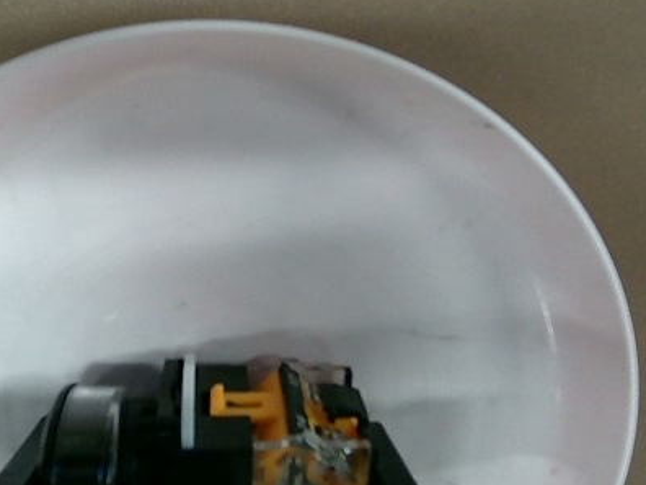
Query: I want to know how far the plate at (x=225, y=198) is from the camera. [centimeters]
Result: Estimated at 13.4cm.
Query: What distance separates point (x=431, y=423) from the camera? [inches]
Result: Roughly 6.3in from the viewpoint.
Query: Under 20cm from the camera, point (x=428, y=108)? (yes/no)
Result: Yes.
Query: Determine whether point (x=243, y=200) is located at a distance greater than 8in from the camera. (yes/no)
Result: No.
